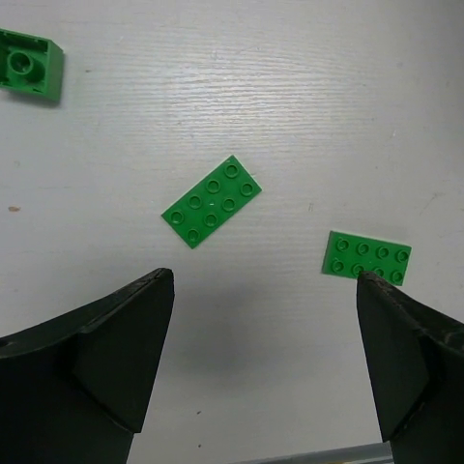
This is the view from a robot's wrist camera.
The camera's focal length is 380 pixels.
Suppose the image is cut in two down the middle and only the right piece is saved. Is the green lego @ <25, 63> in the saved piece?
No.
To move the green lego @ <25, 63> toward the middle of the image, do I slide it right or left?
Right.
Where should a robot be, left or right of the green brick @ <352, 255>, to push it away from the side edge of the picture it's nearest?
Right.
